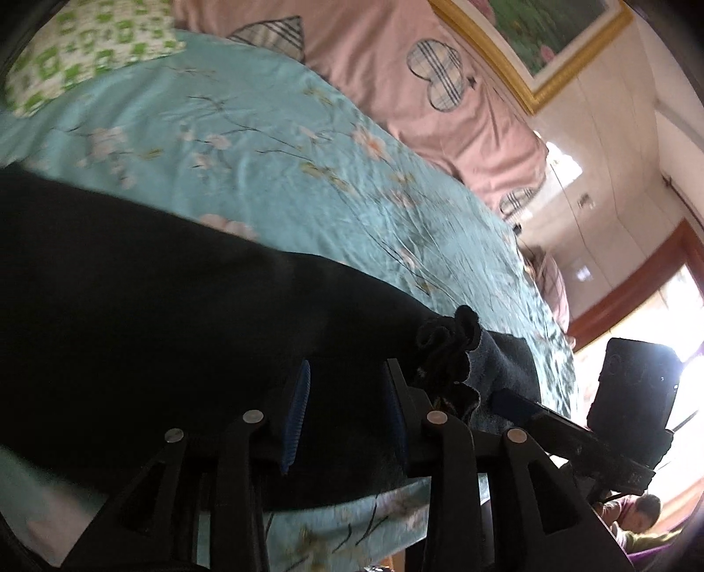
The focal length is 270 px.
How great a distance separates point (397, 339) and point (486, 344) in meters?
0.073

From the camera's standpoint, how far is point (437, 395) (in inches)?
6.49

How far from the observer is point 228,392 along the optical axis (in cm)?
11.1

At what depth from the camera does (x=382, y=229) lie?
0.331m

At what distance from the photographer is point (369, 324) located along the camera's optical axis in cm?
17.7

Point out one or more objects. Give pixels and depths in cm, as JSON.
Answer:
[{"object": "teal floral bedsheet", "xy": [286, 154], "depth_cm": 28.8}, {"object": "knotted waist drawstring", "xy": [445, 347], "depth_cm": 17.3}]

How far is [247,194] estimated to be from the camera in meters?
0.217

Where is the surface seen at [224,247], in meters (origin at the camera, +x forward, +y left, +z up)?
(0.143, 0.070, 0.027)

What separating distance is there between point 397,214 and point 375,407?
0.306m

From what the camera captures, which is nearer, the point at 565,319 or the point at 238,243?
the point at 238,243

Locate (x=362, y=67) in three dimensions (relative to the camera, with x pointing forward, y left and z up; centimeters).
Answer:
(42.9, -3.6, 49.1)

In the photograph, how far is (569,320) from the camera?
4.829 feet

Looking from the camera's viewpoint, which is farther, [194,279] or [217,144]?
[217,144]

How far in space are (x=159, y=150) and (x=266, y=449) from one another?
0.826 feet

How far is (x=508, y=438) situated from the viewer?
6.2 cm

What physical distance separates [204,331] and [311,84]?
53.5 centimetres

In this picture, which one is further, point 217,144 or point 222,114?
point 222,114

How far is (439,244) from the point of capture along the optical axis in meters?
0.395
